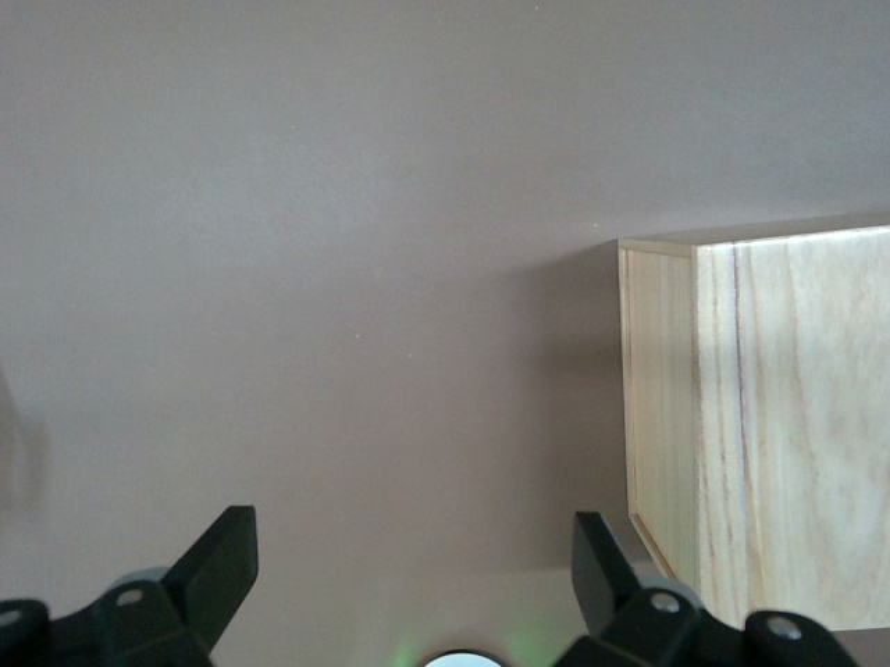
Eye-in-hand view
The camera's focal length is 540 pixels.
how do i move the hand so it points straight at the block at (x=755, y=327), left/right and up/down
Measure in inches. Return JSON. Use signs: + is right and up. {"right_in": 9.6, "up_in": 2.0}
